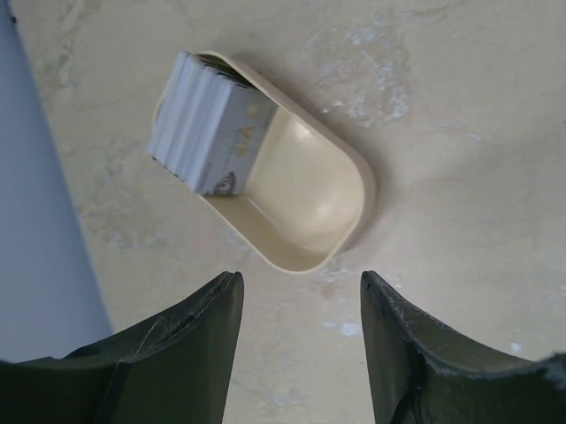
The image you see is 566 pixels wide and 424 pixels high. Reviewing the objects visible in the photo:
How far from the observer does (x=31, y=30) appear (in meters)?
0.450

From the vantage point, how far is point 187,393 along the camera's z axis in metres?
0.085

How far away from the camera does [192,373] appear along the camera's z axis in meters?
0.088

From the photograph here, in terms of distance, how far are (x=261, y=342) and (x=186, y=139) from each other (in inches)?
7.64

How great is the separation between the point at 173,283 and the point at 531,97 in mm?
351

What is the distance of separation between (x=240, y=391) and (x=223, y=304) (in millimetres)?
303

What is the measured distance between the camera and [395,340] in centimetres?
8.2

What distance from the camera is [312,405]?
0.338m

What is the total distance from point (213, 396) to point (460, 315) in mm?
220

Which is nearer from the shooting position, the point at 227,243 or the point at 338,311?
the point at 338,311

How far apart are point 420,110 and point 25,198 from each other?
17.56 inches

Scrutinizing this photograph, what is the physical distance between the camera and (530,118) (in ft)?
0.752

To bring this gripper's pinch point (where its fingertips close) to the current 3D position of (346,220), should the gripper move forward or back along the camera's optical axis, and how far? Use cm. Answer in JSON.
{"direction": "forward", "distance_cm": 15.1}

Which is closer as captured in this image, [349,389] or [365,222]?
[365,222]

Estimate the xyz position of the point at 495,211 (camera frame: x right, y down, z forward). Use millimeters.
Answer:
(145, 0, 246)

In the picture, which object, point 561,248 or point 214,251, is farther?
point 214,251

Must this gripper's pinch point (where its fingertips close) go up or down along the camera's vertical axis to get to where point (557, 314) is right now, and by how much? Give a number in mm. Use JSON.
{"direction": "down", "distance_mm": 43}

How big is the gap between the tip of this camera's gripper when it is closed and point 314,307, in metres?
0.186

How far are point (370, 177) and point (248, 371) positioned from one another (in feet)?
0.738

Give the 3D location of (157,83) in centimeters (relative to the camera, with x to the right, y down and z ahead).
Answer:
(-11.7, -12.2, 37.3)

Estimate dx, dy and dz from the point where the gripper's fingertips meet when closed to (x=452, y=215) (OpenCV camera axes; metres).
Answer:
(0.114, -0.024, 0.112)

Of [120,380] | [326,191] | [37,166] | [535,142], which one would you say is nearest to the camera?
[120,380]

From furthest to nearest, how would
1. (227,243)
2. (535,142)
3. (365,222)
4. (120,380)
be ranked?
(227,243)
(365,222)
(535,142)
(120,380)

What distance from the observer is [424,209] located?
269 mm

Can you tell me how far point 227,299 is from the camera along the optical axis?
12.1 cm

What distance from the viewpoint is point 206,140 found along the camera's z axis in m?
0.284

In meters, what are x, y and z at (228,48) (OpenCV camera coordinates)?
(-0.046, -0.140, 0.331)
